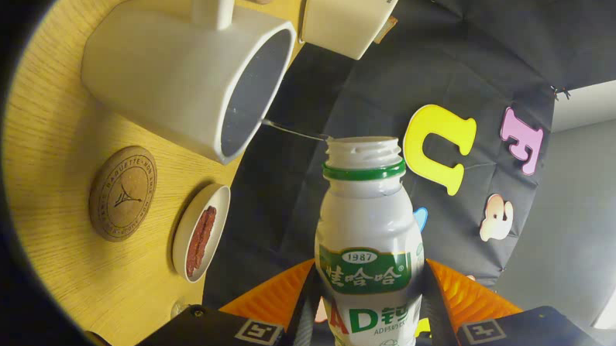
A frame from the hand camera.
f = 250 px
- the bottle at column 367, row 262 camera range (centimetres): 10
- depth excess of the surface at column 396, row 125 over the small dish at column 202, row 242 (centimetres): 44
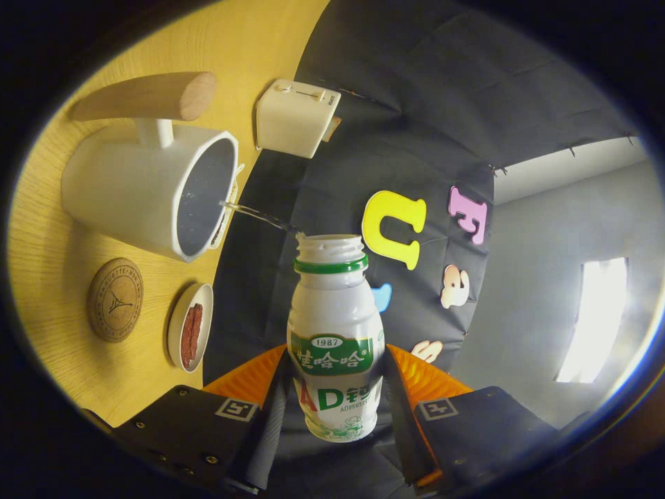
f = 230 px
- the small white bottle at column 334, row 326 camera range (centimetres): 10
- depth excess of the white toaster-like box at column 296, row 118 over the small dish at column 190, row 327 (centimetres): 9
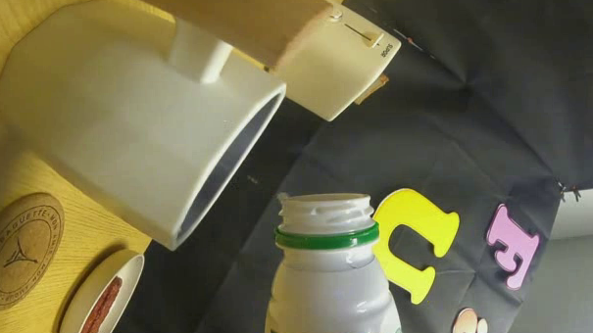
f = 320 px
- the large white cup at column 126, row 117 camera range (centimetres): 8
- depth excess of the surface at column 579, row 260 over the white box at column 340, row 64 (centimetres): 116
